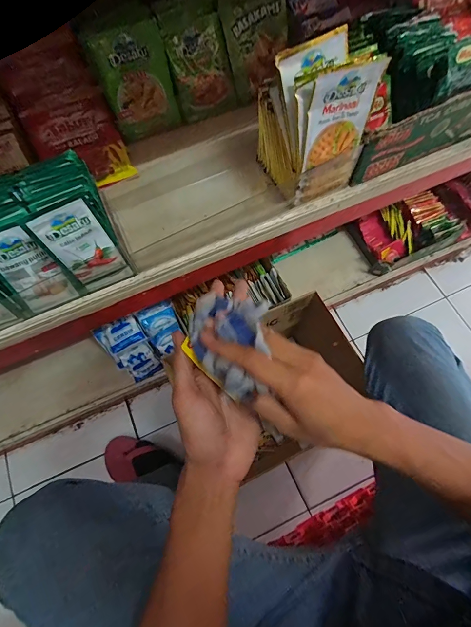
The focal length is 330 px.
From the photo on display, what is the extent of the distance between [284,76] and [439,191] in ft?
2.41

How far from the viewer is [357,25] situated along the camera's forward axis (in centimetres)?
43.0

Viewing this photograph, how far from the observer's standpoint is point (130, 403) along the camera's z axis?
0.84 meters

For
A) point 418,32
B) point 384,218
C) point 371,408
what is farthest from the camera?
point 384,218

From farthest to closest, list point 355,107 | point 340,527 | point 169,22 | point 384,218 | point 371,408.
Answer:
point 384,218, point 340,527, point 169,22, point 355,107, point 371,408

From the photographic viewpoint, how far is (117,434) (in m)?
0.80

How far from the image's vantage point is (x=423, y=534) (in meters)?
0.38

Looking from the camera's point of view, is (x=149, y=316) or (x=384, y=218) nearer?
(x=149, y=316)

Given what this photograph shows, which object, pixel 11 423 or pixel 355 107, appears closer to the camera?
pixel 355 107

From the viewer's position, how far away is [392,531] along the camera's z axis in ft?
1.30

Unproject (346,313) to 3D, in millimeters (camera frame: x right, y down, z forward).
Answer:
(350, 1, 1045)

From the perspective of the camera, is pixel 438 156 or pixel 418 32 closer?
pixel 418 32

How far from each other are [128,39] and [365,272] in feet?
2.34

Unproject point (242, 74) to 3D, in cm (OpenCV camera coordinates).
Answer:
(1.0, -35.9, 49.8)

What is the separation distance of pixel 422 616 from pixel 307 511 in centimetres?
43.8

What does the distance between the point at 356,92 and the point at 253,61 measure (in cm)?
24.0

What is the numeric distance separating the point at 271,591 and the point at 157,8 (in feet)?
2.40

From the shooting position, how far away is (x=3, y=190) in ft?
1.13

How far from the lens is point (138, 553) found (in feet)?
1.08

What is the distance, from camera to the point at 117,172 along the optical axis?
0.47 m

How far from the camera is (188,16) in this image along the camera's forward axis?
1.487 ft

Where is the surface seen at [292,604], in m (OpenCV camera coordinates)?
(0.060, 0.303, 0.346)

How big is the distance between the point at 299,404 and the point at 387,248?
696 mm
